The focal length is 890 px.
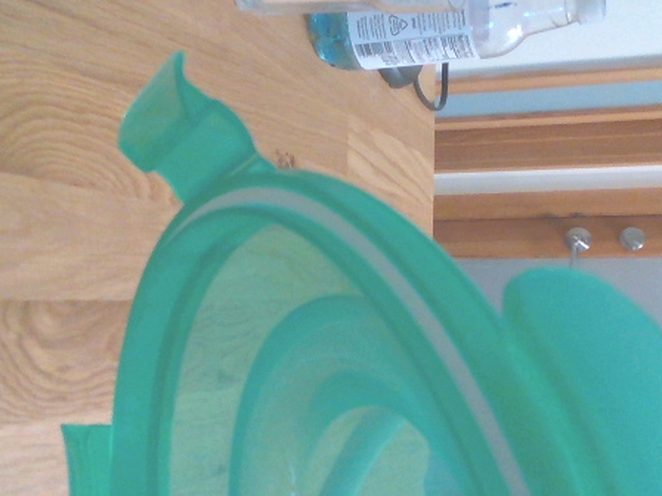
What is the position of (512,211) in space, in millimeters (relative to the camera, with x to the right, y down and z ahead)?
(560, -112, 2752)

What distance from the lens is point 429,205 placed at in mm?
953

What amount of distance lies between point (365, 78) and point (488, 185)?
1.924 m

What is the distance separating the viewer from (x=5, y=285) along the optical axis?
0.385m

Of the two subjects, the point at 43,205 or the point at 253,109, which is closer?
the point at 43,205

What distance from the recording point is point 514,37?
653 millimetres

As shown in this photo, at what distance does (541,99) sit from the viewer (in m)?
2.256

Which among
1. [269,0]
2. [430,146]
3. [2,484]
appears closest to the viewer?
[2,484]

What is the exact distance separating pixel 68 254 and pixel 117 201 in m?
0.045

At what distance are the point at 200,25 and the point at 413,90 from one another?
0.411 metres

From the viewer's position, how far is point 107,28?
45.4cm

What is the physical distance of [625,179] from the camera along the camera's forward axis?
100.28 inches

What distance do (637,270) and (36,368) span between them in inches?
96.84

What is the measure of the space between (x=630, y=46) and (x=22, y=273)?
1050 millimetres

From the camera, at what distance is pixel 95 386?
17.06 inches

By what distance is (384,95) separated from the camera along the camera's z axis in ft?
2.727

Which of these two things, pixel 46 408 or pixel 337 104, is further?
pixel 337 104

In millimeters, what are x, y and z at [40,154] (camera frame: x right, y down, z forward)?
(-129, -42, 407)

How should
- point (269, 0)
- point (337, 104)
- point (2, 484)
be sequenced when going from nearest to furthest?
point (2, 484) → point (269, 0) → point (337, 104)

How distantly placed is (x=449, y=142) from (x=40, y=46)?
218.8 cm

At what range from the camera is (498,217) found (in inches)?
109.13

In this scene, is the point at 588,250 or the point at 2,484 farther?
the point at 588,250

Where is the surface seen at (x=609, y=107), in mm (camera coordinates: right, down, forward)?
(717, -364, 2294)
